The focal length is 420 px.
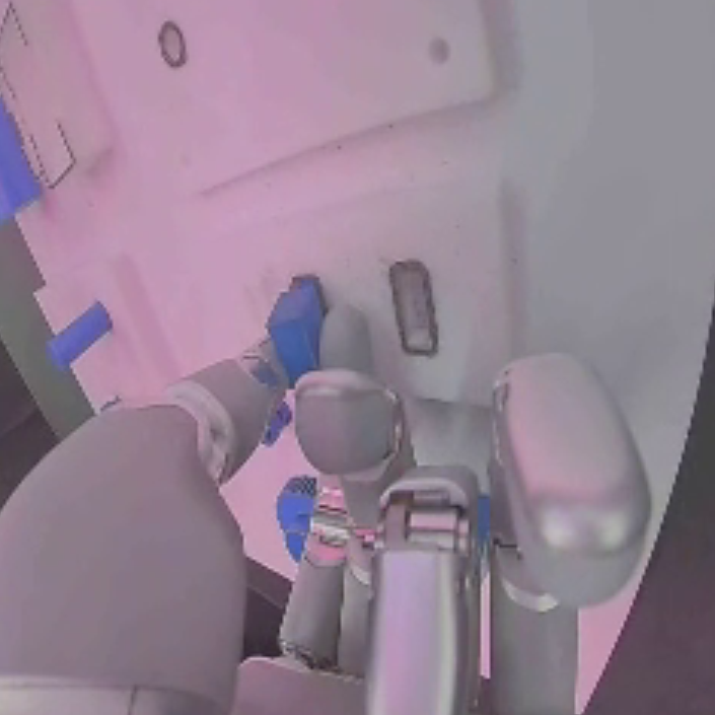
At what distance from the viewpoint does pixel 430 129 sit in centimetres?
10.1

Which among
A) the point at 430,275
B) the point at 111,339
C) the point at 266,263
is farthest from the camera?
the point at 111,339

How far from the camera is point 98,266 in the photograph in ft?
0.657

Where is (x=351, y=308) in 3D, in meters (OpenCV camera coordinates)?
(-0.002, -0.012, 0.130)

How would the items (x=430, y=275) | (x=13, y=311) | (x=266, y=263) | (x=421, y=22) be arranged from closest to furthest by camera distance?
(x=421, y=22) → (x=430, y=275) → (x=266, y=263) → (x=13, y=311)

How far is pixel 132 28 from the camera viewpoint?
119 millimetres

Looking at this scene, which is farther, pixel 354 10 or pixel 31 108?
pixel 31 108

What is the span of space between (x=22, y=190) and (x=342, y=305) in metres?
0.221

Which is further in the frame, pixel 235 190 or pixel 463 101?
pixel 235 190

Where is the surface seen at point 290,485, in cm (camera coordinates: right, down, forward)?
(-3.5, 5.4, 21.0)

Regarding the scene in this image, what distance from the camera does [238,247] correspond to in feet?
0.485

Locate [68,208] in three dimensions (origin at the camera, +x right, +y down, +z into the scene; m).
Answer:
(-0.167, -0.078, 0.202)

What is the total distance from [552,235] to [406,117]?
42mm

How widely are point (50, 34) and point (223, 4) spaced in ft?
0.321

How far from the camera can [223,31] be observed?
105 mm

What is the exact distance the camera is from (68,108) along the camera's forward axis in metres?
0.139

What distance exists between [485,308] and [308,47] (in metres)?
0.070

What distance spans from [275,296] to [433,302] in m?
0.060

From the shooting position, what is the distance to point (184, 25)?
0.358 feet

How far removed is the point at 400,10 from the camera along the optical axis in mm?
84

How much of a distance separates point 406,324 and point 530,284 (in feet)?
0.121

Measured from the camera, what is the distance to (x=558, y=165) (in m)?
0.091

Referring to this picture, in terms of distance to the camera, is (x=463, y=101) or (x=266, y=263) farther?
(x=266, y=263)
